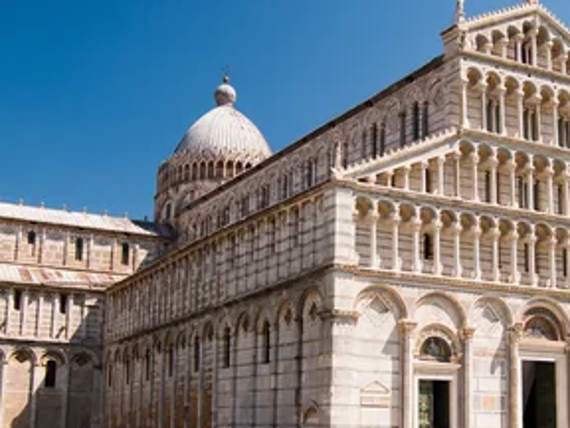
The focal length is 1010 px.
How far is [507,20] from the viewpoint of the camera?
1799 inches

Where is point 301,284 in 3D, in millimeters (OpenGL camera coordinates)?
(707, -2911, -41662)

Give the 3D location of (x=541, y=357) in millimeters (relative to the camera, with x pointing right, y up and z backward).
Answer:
(11267, -6312, -43507)

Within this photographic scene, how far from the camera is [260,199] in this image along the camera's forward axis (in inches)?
2448

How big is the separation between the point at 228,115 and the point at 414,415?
43.3m

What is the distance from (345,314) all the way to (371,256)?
2.89 metres

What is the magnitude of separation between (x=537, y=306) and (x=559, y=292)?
127 centimetres

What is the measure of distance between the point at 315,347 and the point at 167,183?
41596mm

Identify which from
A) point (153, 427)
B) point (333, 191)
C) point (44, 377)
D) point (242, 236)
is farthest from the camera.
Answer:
point (44, 377)

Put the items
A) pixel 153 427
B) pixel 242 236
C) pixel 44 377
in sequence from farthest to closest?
pixel 44 377 > pixel 153 427 > pixel 242 236

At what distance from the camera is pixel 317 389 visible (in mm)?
39474

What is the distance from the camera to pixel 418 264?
4118cm

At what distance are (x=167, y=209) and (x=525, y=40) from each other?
39.9 meters

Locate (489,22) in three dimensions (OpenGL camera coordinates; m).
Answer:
(9.25, 8.63, -45.10)

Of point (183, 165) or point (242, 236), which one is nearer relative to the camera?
point (242, 236)

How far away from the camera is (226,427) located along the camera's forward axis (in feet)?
154

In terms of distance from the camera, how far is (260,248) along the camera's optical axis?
4633 cm

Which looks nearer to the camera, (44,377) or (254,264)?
(254,264)

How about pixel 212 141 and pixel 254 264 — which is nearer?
pixel 254 264

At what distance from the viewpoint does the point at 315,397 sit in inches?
1557

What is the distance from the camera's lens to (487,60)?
44.7 metres

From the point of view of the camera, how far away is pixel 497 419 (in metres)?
41.7

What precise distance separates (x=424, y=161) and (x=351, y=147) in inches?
394
